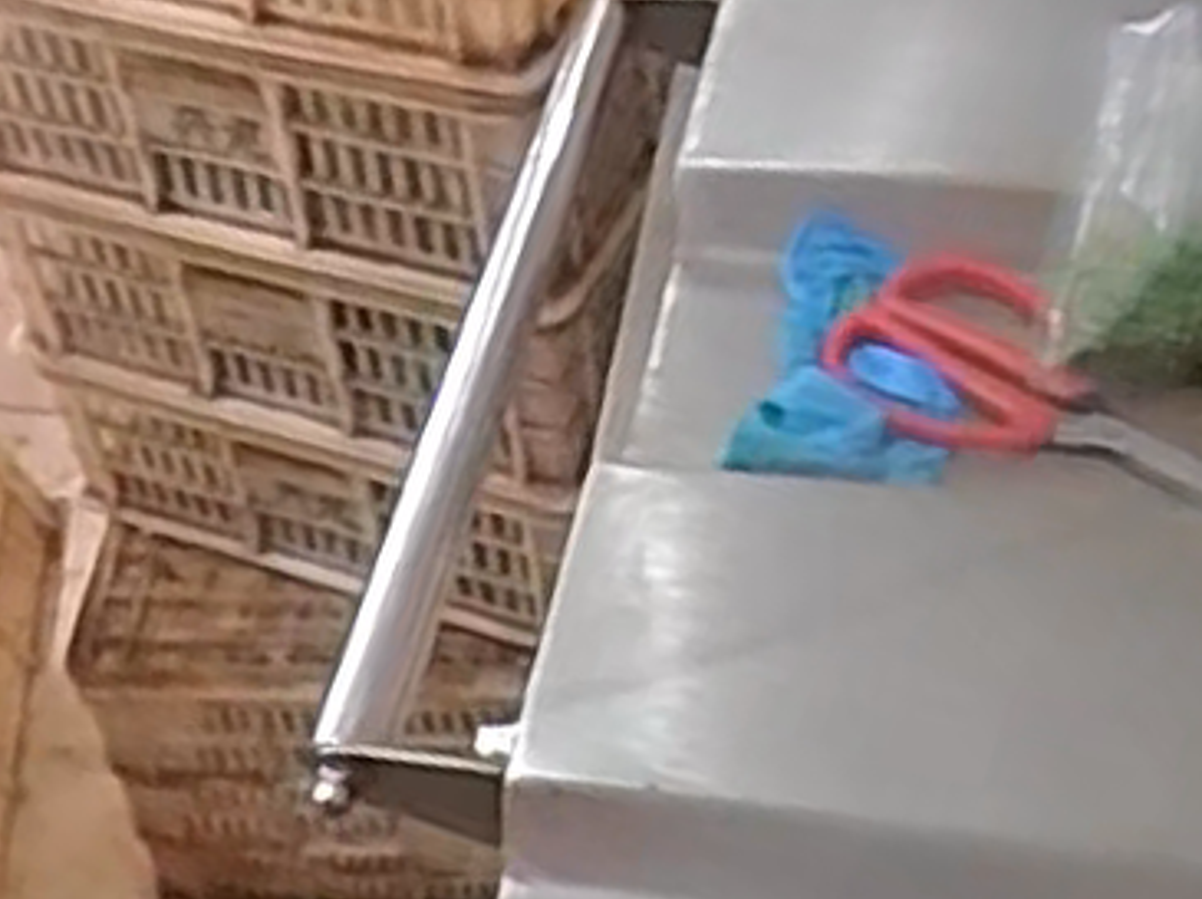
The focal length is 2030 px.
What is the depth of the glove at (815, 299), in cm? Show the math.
Endpoints: (831, 213), (831, 479)
Real size: about 9.4 cm
Size in pixels = 479 - 213 = 266 px
Depth = focal length * real size / size in pixels = 2030 * 9.4 / 266 = 71.7 cm
